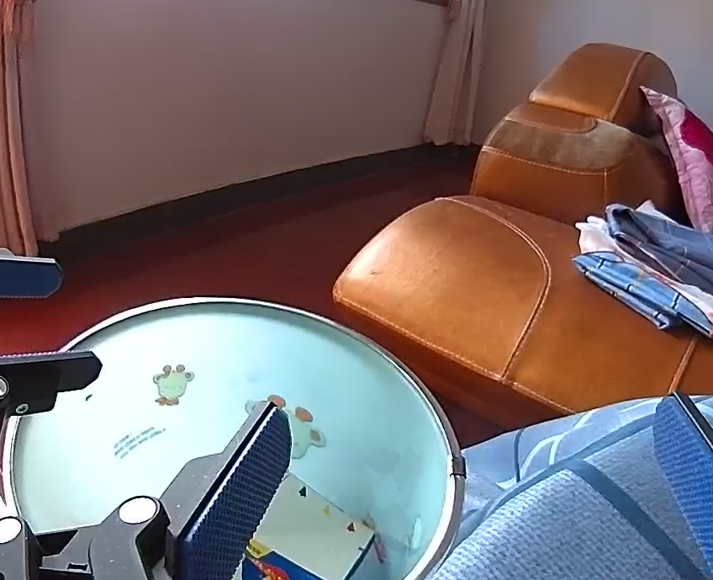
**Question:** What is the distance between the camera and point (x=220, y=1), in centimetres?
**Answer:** The depth is 144.4cm.

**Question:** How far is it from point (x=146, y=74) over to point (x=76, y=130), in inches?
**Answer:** Close to 10.6in.

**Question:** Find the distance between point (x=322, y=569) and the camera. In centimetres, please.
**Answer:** Roughly 27.5cm.

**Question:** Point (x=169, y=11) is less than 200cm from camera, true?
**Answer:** Yes.

